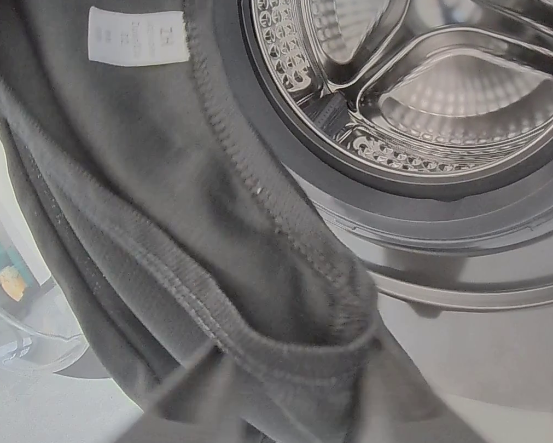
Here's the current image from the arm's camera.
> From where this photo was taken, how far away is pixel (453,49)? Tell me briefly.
Pixel (453,49) lies at roughly 30.7 centimeters from the camera.
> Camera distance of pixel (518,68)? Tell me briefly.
Pixel (518,68) sits 26.8 centimeters from the camera.
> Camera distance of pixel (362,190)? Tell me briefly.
In camera coordinates, pixel (362,190) has a depth of 26.2 centimeters.
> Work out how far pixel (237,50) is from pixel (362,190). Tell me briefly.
Pixel (237,50) and pixel (362,190) are 18.4 centimeters apart.
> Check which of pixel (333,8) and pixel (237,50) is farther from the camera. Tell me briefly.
Of pixel (333,8) and pixel (237,50), the camera is farther from pixel (333,8).
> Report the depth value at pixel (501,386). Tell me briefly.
Relative to the camera, pixel (501,386) sits at a depth of 25.0 centimeters.
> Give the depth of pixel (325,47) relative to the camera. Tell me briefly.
The z-distance from the camera to pixel (325,47) is 44.8 centimeters.
